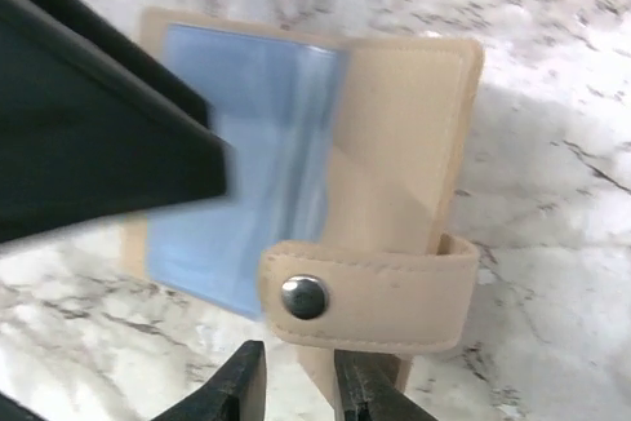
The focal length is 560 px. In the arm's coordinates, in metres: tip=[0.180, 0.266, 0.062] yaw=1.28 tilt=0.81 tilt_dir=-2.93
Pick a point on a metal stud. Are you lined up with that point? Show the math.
Metal stud: pixel (305, 300)
Going straight down, the gripper lands at: (374, 310)
Offset right in the image ~ 0.006 m, ignoring height (the point only appears left of the landing spot because of the viewpoint)
Offset up in the image ~ 0.016 m
Image right, in the arm's axes = (cos(yaw), sin(yaw)) = (cos(1.28), sin(1.28)) = (0.287, 0.958)
Image up, in the arm's axes = (-sin(yaw), cos(yaw)) = (-0.958, 0.287)
Move = offset right * image right + offset up * image up = 0.006 * (0.287, 0.958) + 0.016 * (-0.958, 0.287) = (-0.014, 0.010) m
Goal = tip + move = (0.180, 0.266) + (-0.014, 0.010) = (0.166, 0.276) m
Distance to move = sqrt((-0.014)**2 + 0.010**2) = 0.017 m
Lined up (within 0.02 m)? 0.017 < 0.02, so yes
